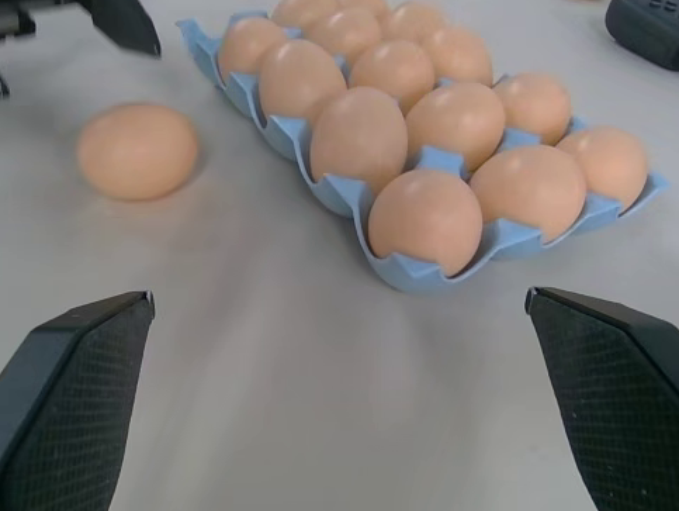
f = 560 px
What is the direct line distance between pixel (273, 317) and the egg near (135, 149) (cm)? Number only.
9.2
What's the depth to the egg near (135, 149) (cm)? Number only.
22.9
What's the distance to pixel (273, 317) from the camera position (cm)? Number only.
21.3
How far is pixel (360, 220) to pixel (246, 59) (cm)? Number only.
12.2
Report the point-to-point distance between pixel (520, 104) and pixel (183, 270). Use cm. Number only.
16.8
